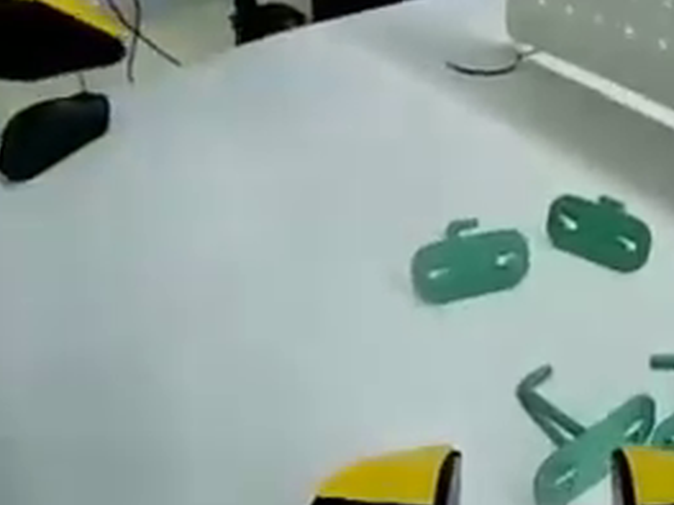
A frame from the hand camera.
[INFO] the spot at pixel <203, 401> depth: 7.3 inches.
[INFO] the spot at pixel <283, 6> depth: 129.8 inches.
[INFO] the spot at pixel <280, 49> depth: 17.3 inches.
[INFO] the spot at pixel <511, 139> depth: 11.0 inches.
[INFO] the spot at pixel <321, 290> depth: 8.5 inches.
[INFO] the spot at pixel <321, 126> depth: 12.6 inches.
